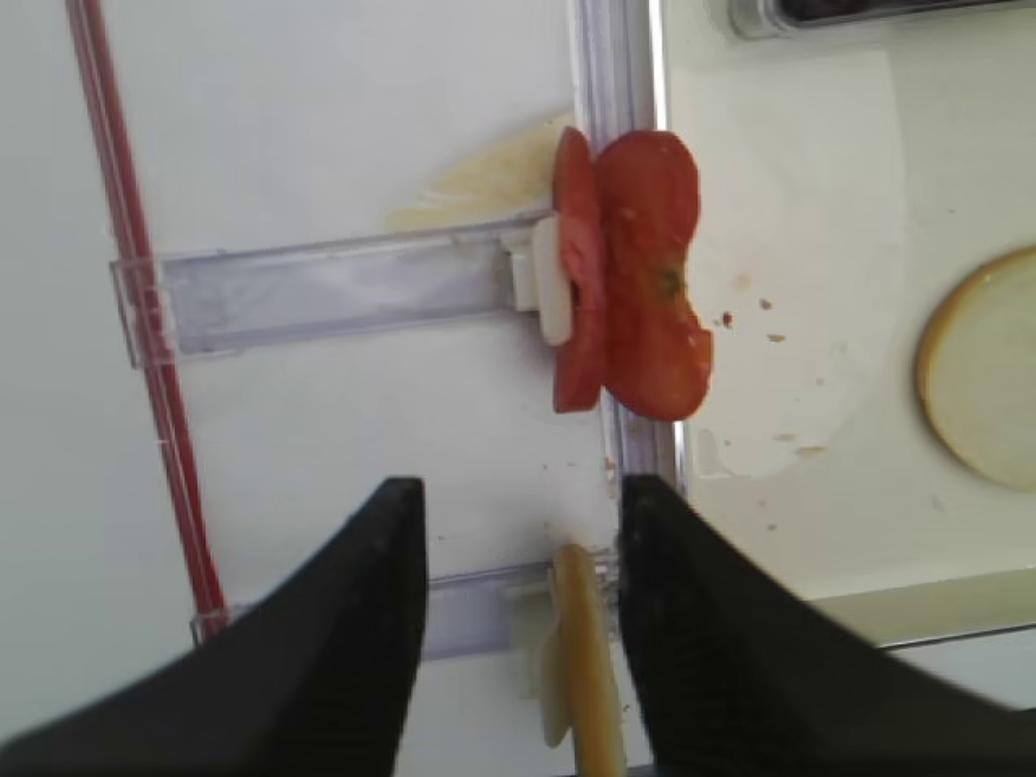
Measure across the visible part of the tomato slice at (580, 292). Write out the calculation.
Real span ≈ 8.8 cm
Endpoints: (580, 131), (580, 410)
Span in the image = 410 - 131 = 279 px
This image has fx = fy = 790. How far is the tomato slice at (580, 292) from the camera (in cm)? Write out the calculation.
Distance from the camera = focal length * real span / span in the image = 790 * 8.8 / 279 = 24.9 cm
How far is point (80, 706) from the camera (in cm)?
31.9
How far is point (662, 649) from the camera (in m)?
0.095
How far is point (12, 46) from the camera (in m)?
0.265
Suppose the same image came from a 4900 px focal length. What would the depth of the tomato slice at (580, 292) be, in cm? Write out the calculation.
Distance from the camera = focal length * real span / span in the image = 4900 * 8.8 / 279 = 154.6 cm
